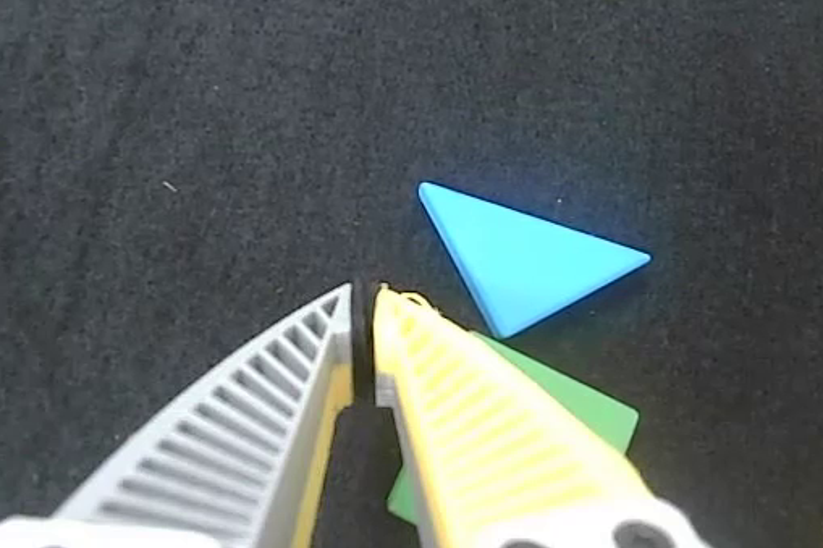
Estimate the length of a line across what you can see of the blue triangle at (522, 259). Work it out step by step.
Physical span ≈ 2.5 cm
Opposite edges: (497, 337), (536, 217)
Span in the image = √((536 - 497)² + (337 - 217)²) = 126 px
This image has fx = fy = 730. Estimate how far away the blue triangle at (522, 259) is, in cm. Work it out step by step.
Depth = focal length × physical span / span in the image = 730 × 2.5 / 126 = 14.5 cm
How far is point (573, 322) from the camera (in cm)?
14.5
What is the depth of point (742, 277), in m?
0.148
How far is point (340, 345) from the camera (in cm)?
11.8
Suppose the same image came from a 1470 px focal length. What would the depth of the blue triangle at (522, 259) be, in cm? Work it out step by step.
Depth = focal length × physical span / span in the image = 1470 × 2.5 / 126 = 29.2 cm
